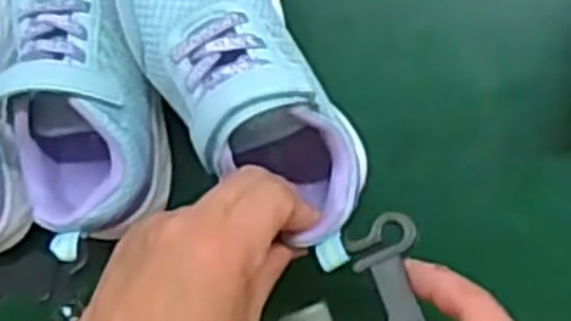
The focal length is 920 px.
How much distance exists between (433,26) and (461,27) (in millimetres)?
13

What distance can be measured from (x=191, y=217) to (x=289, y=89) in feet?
0.214

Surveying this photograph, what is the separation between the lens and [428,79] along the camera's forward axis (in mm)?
453

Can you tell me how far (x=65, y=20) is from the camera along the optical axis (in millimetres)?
434

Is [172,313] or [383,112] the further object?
[383,112]

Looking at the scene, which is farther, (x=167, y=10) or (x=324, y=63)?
(x=324, y=63)

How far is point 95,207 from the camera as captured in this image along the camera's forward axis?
1.395ft

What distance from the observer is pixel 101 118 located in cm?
42.2

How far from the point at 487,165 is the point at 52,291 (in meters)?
0.214

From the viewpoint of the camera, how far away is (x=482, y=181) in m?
0.451

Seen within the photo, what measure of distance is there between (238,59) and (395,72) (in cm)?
9.6

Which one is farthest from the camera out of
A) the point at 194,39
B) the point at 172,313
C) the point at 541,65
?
the point at 541,65

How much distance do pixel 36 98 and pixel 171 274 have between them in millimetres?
137

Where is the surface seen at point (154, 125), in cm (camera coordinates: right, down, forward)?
(-6.5, -1.7, 45.8)

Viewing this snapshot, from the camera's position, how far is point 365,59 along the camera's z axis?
45.5 cm

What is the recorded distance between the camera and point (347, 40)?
45.5cm

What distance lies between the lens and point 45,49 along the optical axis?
17.04 inches

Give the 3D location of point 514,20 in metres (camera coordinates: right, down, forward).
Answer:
(0.112, -0.069, 0.447)

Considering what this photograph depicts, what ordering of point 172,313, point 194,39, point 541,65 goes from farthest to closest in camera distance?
point 541,65, point 194,39, point 172,313

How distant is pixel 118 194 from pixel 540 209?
0.667 ft

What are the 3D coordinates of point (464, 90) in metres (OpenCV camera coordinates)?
(0.088, -0.034, 0.451)

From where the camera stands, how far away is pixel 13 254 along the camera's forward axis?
479mm
